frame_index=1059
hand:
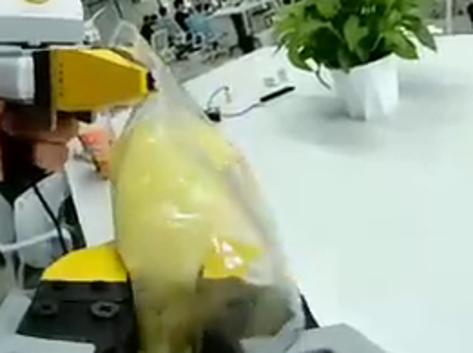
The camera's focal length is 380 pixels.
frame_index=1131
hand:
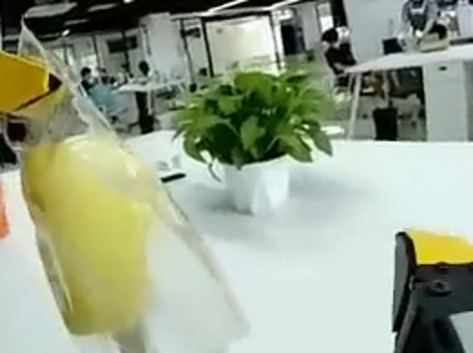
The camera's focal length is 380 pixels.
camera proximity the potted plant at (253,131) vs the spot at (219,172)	The potted plant at (253,131).
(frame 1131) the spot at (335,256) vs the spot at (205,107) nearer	The spot at (335,256).
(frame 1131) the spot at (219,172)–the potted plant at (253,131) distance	0.494m.
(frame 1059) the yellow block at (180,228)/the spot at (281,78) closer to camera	The yellow block at (180,228).
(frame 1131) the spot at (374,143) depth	1.185m.
